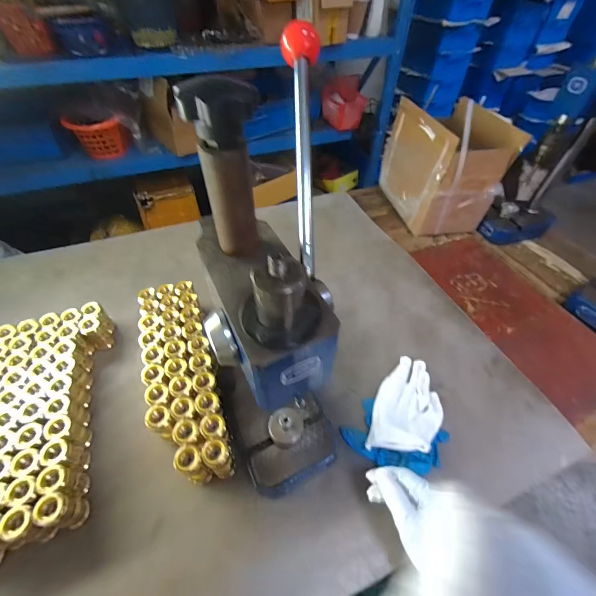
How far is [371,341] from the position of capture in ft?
1.848

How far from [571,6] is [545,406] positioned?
2.130 m

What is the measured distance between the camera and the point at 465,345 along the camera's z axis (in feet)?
1.807

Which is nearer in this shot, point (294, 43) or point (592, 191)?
point (294, 43)

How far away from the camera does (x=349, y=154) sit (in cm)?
166.1

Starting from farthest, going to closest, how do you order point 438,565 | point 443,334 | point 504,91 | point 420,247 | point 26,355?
point 504,91 → point 420,247 → point 443,334 → point 26,355 → point 438,565

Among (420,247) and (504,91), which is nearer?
(420,247)

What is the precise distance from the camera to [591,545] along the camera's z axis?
81.4 cm

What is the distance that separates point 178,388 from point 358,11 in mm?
1331

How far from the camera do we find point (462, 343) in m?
0.554

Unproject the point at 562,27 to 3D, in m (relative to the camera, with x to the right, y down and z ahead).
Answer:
(1.365, -1.396, 1.556)

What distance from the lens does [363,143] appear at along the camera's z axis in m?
1.544

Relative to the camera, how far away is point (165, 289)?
0.537 meters

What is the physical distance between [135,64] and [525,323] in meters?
1.238

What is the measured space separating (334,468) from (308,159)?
0.377 metres

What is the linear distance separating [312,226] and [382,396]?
331 millimetres

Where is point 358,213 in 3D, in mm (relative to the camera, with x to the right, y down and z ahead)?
(159, -223, 796)

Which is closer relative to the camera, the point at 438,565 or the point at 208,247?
the point at 208,247

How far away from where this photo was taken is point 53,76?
0.886 meters

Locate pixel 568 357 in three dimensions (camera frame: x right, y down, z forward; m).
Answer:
(0.482, 0.106, 0.538)

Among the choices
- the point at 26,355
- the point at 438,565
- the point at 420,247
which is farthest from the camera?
the point at 420,247

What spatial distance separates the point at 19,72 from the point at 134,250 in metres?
0.699

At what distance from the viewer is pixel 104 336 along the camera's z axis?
53.1 centimetres
